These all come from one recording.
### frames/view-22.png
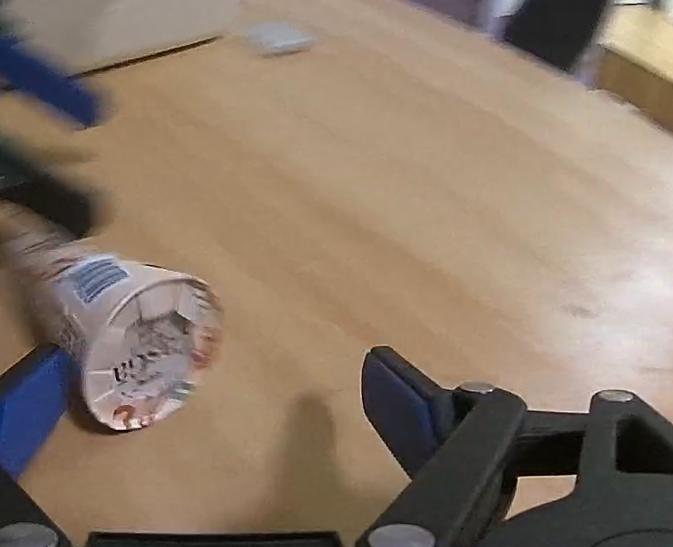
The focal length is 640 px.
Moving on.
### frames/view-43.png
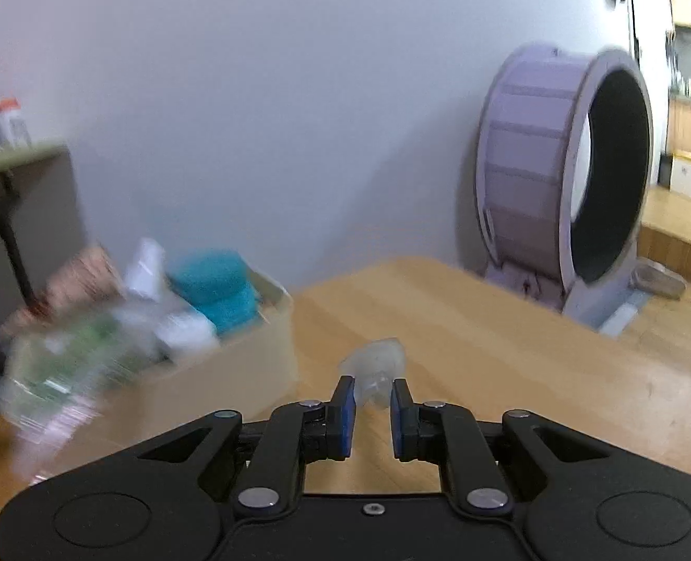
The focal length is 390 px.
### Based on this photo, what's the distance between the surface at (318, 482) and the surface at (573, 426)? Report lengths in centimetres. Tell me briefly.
Looks like 16.5 cm.

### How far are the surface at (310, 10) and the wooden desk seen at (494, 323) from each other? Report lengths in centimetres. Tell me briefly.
They're about 78.8 cm apart.

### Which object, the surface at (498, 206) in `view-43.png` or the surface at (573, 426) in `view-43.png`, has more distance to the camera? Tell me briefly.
I think the surface at (498, 206) in `view-43.png`.

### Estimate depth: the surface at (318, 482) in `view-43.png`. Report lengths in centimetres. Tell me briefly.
It's roughly 20.1 cm from the lens.

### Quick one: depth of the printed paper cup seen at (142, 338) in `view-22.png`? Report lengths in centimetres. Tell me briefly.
Around 15.2 cm.

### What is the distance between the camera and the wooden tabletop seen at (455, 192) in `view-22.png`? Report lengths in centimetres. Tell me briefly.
Estimated at 31.1 cm.

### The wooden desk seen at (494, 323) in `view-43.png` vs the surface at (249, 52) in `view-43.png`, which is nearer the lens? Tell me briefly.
It's the wooden desk seen at (494, 323) in `view-43.png`.

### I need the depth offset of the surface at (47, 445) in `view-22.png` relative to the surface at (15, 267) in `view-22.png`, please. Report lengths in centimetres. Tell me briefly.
That's about -4.4 cm.

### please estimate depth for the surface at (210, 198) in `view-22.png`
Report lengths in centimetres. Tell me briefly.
26.5 cm or so.

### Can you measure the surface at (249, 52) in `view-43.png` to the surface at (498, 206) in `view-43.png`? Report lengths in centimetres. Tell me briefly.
Straight line: 75.2 cm.

